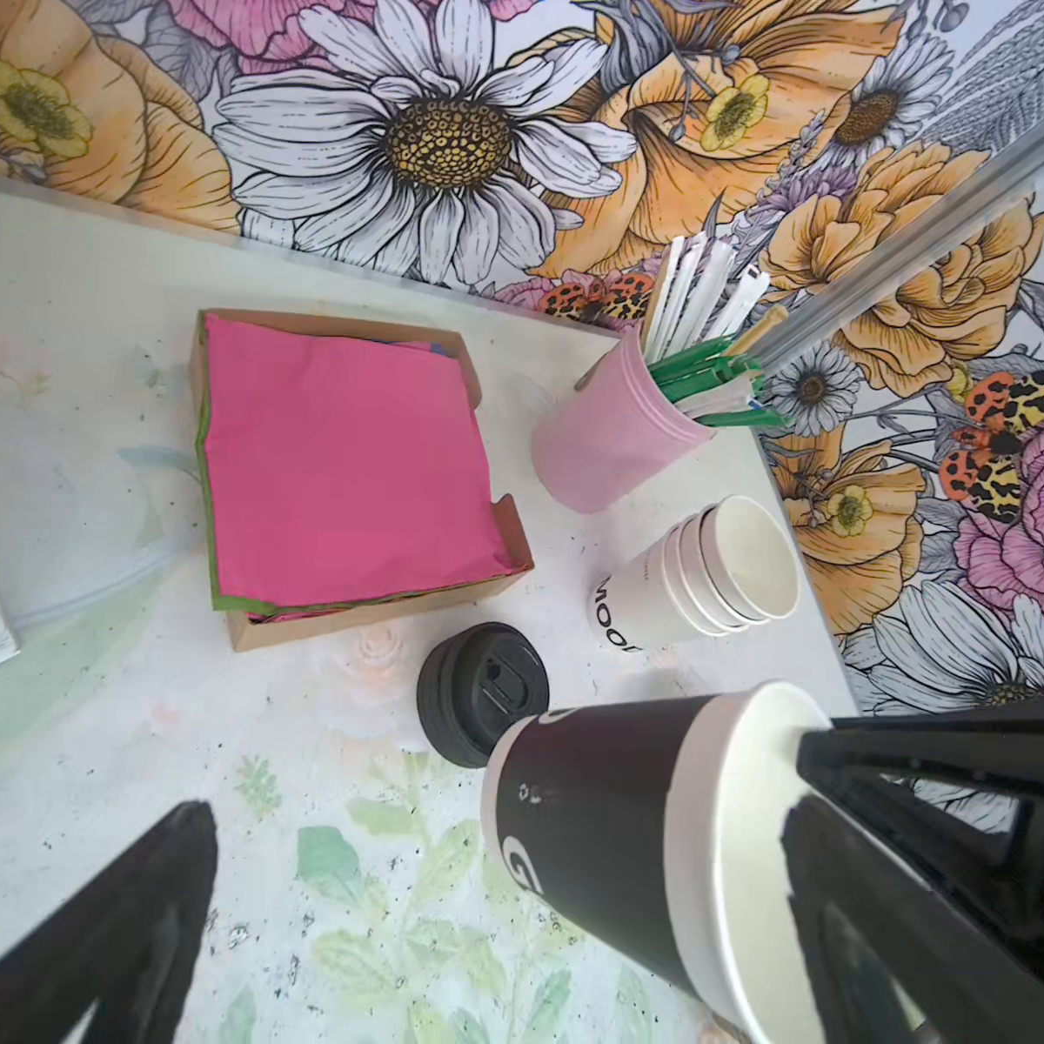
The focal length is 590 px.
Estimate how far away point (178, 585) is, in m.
0.368
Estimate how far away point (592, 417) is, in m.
0.502
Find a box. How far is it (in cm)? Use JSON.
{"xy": [249, 636], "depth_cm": 34.3}
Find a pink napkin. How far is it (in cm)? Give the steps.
Location: (347, 465)
Edge pixels: (207, 465), (480, 440)
Size in pixels = √((480 − 207)² + (465 − 440)²) = 274 px
True size ≈ 20.5 cm
Depth = focal length × true size / size in pixels = 590 × 20.5 / 274 = 44.1 cm
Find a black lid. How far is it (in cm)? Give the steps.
Location: (481, 672)
Edge pixels: (427, 736), (530, 643)
Size in pixels = √((530 − 427)² + (736 − 643)²) = 139 px
True size ≈ 9.3 cm
Depth = focal length × true size / size in pixels = 590 × 9.3 / 139 = 39.5 cm
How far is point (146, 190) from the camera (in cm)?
46.3
